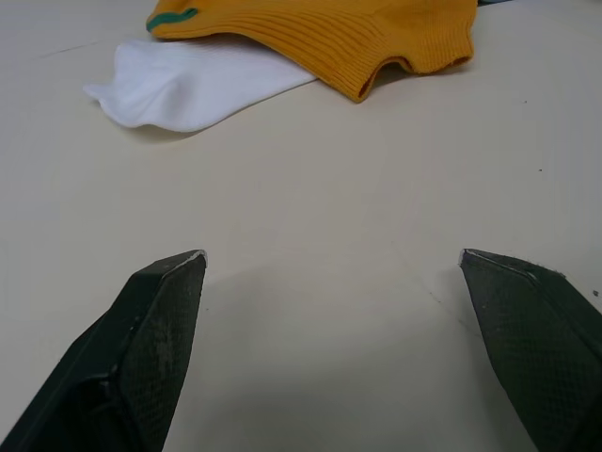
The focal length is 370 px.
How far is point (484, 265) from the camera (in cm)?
8.7
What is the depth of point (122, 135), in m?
0.19
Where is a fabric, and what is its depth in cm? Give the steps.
Location: (181, 87)
Opposite edges: (84, 90), (314, 77)
Size in the image = sqrt((314 - 84)**2 + (90 - 77)**2) = 230 px
Physical size ~ 12.6 cm
Distance from the camera = focal length * physical size / size in the image = 370 * 12.6 / 230 = 20.3 cm
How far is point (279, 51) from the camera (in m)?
0.20
